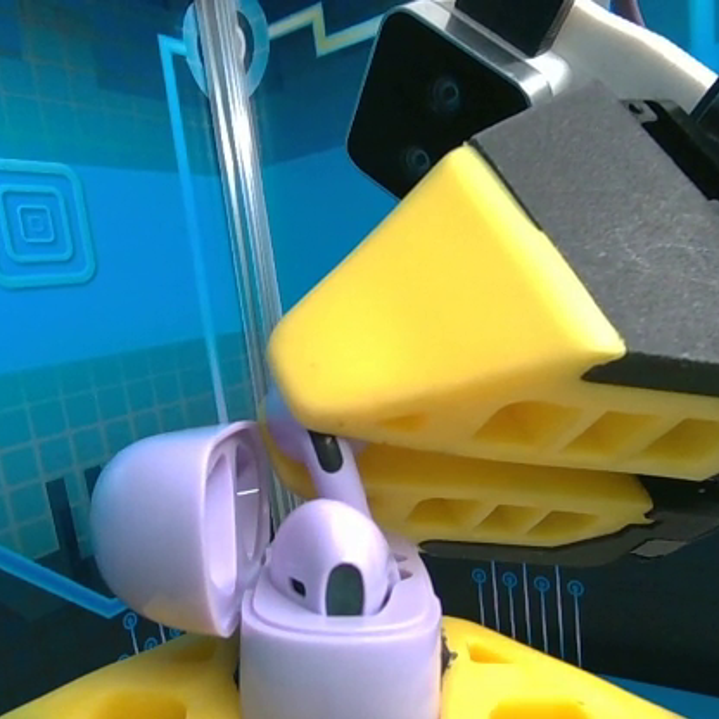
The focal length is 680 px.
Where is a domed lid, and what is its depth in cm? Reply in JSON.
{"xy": [168, 534], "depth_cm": 6.4}
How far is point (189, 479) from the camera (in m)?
0.066
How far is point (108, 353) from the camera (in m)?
0.689
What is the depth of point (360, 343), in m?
0.079
